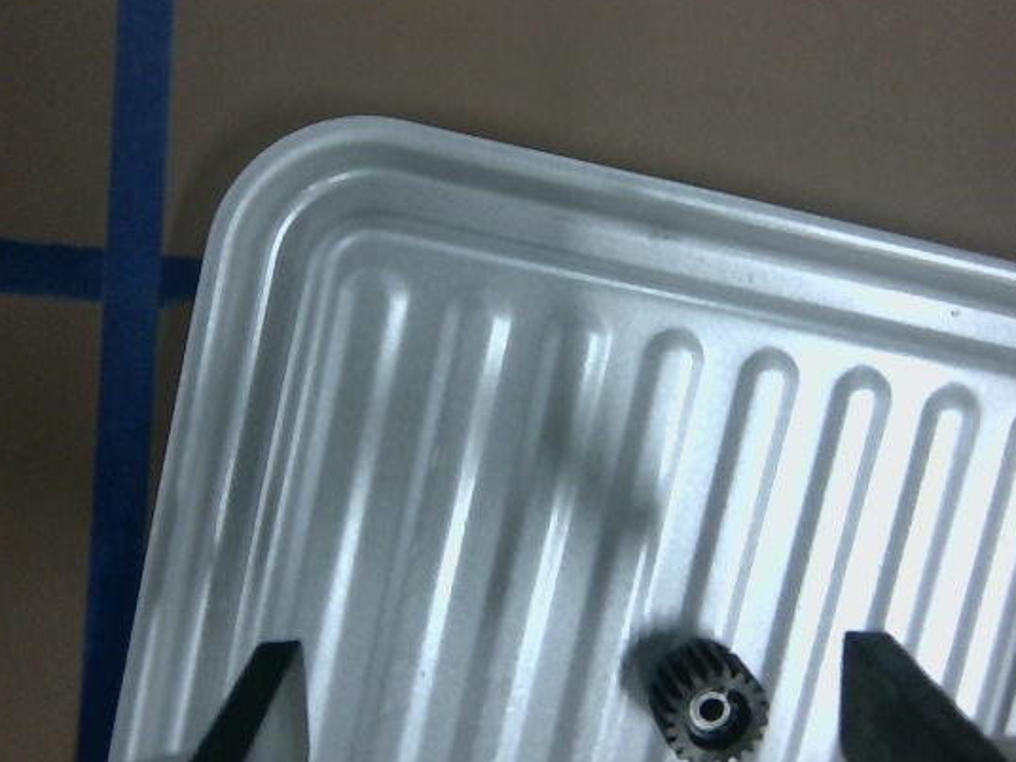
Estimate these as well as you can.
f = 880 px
What's the minimum gripper opening that fits around the bearing gear?
A) 3.3 cm B) 2.1 cm C) 5.3 cm
Answer: B
How far is the bearing gear from me, looking through this camera?
A) 26.9 cm B) 17.7 cm C) 11.7 cm
Answer: B
